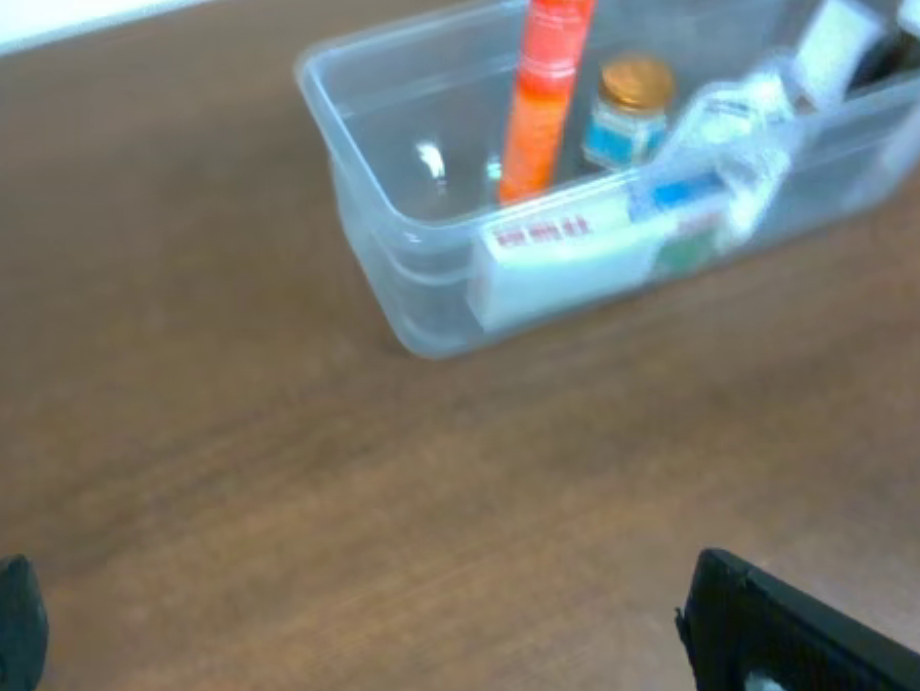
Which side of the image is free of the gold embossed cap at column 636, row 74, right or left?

Left.

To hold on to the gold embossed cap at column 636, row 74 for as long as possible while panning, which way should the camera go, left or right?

Right.

